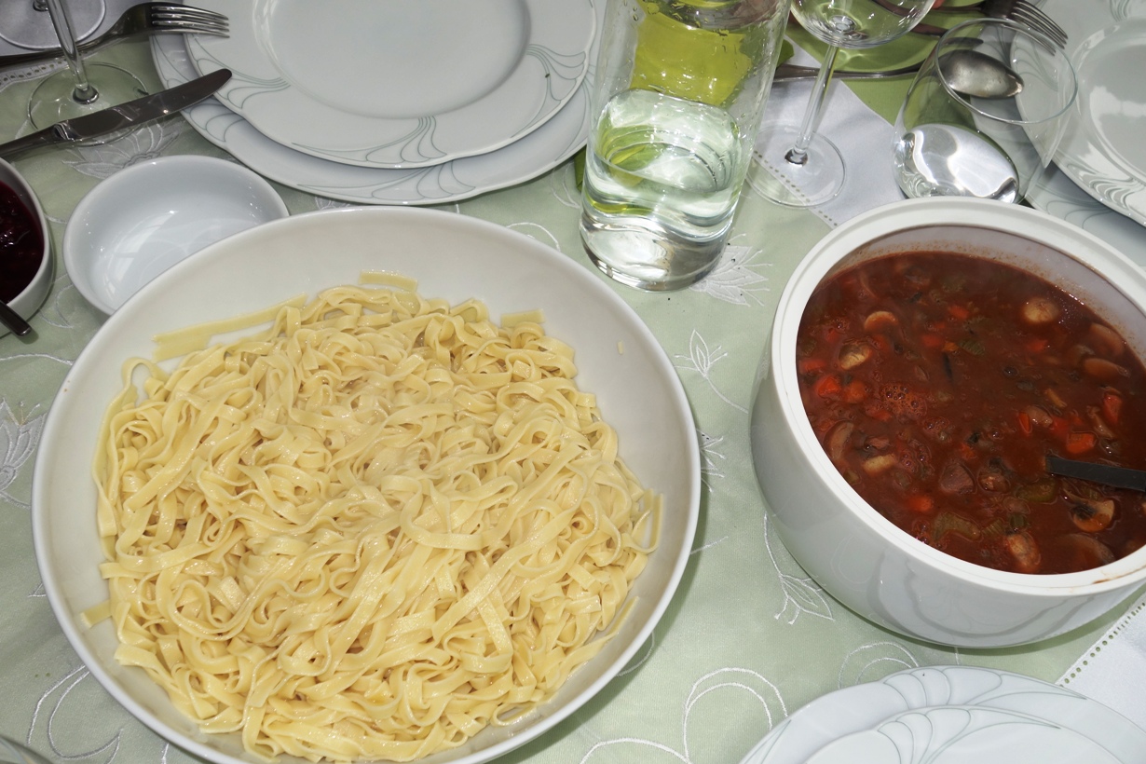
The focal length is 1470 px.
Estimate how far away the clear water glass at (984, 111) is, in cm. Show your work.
Opposite edges: (984, 18), (984, 198)
Real size parallel to the image plane ≈ 11.3 cm
Size in the image = 198 - 18 = 180 px
Distance = focal length × real size / size in the image = 1470 × 11.3 / 180 = 92.3 cm
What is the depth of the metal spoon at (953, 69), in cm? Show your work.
Opposite edges: (777, 66), (1023, 88)
Real size parallel to the image plane ≈ 15.5 cm
Size in the image = √((1023 - 777)² + (88 - 66)²) = 247 px
Distance = focal length × real size / size in the image = 1470 × 15.5 / 247 = 92.2 cm
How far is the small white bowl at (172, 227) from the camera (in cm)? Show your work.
Opposite edges: (70, 280), (259, 175)
Real size parallel to the image plane ≈ 12.9 cm
Size in the image = √((259 - 70)² + (280 - 175)²) = 216 px
Distance = focal length × real size / size in the image = 1470 × 12.9 / 216 = 87.8 cm
